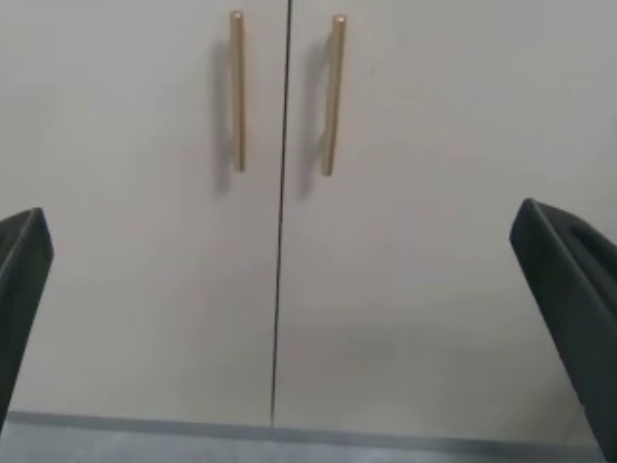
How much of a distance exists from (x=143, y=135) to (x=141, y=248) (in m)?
0.143

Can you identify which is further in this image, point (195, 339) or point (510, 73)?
point (195, 339)

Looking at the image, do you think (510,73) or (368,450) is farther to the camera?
(368,450)

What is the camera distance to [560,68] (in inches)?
21.54

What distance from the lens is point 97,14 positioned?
506 millimetres

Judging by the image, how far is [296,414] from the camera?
2.822ft

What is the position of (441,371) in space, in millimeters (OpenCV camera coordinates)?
(163, 178, 800)

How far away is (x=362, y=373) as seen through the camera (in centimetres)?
80.4

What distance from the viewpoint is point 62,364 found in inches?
30.73

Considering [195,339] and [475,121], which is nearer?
[475,121]

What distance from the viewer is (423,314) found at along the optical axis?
734 millimetres

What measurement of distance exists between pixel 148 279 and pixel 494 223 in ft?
1.232

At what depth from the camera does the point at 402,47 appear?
532 mm

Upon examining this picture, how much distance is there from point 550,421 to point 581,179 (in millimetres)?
398

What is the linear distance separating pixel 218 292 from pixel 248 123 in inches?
8.75

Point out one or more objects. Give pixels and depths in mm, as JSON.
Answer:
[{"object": "pale double cabinet doors", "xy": [87, 187], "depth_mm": 613}]

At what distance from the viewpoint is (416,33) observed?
0.526 metres

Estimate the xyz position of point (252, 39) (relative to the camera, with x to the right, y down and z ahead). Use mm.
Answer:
(-49, -160, 525)
